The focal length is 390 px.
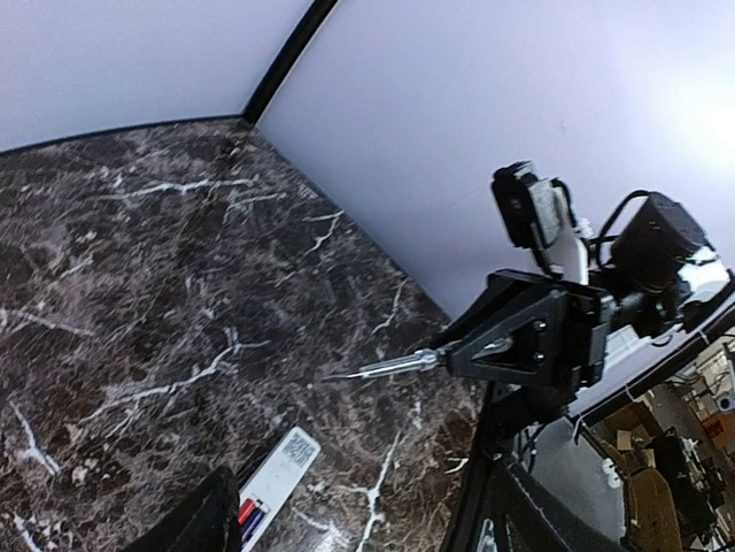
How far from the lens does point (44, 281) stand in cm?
30.1

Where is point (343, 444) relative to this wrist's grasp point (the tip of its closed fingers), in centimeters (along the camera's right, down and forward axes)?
(-1.7, 12.9, 31.5)

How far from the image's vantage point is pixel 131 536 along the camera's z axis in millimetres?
222

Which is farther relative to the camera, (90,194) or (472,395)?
(472,395)

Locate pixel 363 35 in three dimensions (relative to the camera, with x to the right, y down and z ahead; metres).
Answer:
(0.011, -0.474, 0.674)

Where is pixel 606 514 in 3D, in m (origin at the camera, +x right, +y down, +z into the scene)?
(0.531, 0.504, 0.617)

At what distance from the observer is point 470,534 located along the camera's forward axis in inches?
16.25

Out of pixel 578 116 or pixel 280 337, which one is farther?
pixel 578 116

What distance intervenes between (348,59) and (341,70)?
0.028 metres

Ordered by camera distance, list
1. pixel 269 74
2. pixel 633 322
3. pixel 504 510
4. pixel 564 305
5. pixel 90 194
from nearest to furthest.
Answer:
pixel 504 510, pixel 564 305, pixel 633 322, pixel 90 194, pixel 269 74

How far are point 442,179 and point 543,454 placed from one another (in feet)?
1.800

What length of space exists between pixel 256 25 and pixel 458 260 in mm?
591

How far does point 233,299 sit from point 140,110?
370mm

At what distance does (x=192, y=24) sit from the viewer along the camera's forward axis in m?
0.479

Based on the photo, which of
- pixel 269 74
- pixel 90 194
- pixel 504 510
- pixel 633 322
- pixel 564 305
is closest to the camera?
pixel 504 510

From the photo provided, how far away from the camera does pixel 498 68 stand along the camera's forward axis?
60.1 cm

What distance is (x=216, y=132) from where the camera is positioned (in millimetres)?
656

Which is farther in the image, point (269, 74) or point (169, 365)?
point (269, 74)

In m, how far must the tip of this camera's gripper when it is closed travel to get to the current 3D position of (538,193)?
0.191

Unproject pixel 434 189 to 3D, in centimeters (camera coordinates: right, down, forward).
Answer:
(14.7, -16.9, 73.4)

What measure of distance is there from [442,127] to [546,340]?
558 mm

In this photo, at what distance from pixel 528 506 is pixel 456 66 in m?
0.724

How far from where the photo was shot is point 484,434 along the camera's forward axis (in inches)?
21.66

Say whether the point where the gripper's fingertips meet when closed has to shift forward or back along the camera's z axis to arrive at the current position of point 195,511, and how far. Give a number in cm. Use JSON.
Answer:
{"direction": "back", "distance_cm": 2.7}

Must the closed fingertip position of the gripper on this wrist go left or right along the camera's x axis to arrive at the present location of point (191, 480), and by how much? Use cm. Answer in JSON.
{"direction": "left", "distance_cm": 14.4}

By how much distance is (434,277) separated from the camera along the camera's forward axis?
79.4 cm

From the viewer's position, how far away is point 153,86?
518 mm
